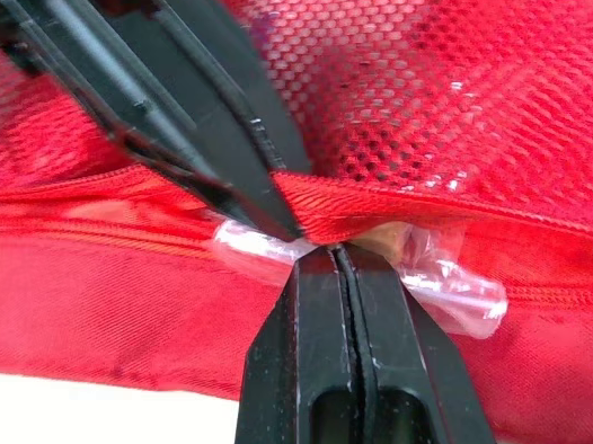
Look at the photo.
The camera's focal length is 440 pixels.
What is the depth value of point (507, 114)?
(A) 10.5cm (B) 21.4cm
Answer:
(A) 10.5cm
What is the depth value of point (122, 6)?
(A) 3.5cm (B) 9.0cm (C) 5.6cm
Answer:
(B) 9.0cm
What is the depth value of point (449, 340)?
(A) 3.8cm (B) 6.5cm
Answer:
(B) 6.5cm
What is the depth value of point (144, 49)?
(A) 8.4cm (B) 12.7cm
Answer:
(A) 8.4cm
